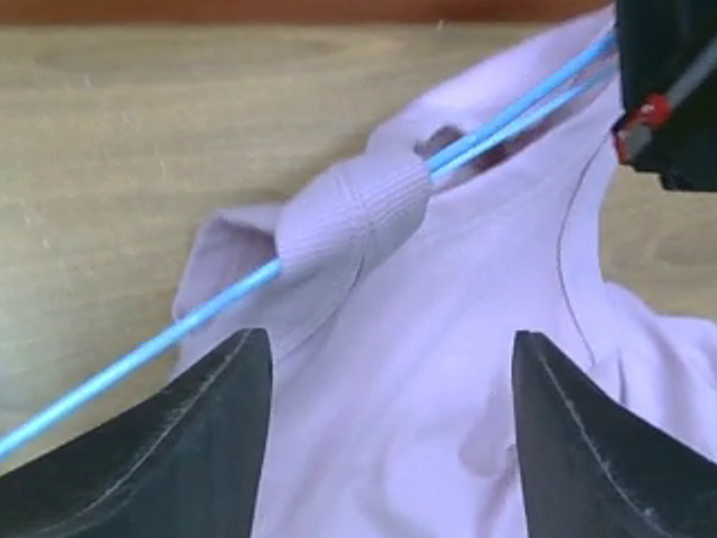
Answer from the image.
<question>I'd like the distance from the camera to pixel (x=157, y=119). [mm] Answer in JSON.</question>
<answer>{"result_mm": 428}</answer>
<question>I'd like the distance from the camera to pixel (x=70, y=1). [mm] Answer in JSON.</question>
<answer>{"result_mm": 396}</answer>
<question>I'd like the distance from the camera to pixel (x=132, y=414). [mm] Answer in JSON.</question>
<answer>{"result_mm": 107}</answer>
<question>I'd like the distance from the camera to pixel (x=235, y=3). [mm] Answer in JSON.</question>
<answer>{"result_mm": 422}</answer>
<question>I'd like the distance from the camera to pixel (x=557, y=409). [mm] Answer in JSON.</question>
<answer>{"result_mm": 105}</answer>
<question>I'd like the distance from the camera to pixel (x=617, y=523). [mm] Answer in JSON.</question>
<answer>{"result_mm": 69}</answer>
